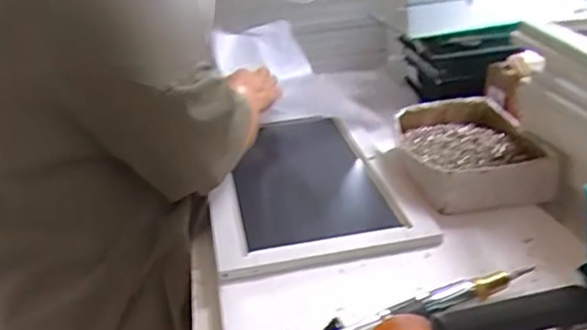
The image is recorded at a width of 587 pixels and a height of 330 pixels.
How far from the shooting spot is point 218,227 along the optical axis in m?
0.803

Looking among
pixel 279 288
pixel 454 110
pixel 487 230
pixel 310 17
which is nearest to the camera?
pixel 279 288

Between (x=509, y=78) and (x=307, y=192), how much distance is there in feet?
1.292

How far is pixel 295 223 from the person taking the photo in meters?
1.166

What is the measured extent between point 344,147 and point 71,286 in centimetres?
52.0

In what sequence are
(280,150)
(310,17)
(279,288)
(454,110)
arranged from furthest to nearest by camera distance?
(310,17), (280,150), (454,110), (279,288)

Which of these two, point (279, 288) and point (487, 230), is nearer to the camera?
point (279, 288)

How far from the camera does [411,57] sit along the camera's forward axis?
113.9 cm

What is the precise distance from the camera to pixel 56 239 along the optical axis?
0.782m

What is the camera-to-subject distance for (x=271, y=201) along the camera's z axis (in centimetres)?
114.3

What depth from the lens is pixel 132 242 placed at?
780mm

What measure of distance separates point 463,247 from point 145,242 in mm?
386

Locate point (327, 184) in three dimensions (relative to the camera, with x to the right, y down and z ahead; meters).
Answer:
(0.063, 0.035, 1.132)

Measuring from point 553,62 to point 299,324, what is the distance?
0.458 meters

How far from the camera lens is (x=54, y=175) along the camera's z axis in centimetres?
73.8

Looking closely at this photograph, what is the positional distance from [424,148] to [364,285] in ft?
0.943

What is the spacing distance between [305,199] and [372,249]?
17.12 inches

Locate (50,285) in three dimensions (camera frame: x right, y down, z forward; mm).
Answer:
(-312, 155, 793)

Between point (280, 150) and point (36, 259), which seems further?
point (280, 150)

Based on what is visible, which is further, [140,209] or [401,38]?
[401,38]

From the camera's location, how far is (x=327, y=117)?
3.557 ft

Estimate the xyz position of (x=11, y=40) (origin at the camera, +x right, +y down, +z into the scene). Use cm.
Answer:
(-34.3, -15.2, 75.2)

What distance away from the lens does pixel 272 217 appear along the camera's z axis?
1171 mm
